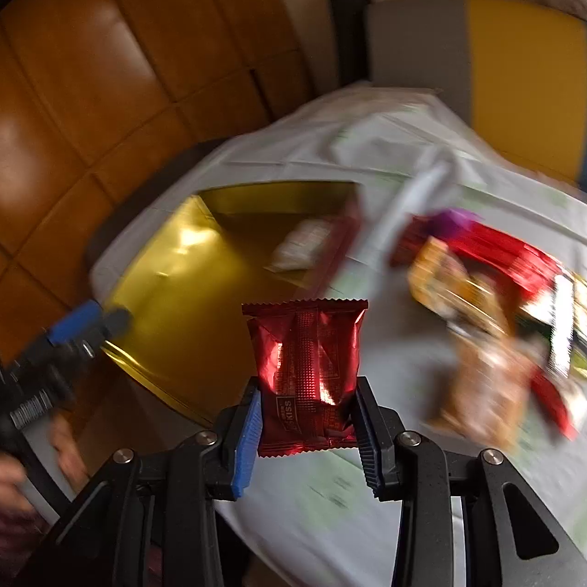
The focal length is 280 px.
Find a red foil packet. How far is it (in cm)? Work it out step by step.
Pixel: (306, 352)
Endpoints: (304, 298), (317, 451)
Span in pixels = sqrt((317 - 304)**2 + (451 - 298)**2) = 154 px
Physical span ~ 6.4 cm
Depth = focal length * physical span / span in pixels = 280 * 6.4 / 154 = 11.6 cm
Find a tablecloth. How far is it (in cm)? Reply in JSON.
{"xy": [370, 537], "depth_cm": 14.6}
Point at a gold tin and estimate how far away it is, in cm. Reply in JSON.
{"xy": [161, 274], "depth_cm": 38.2}
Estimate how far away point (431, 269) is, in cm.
21.6
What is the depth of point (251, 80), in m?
0.901
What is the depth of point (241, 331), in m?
0.275
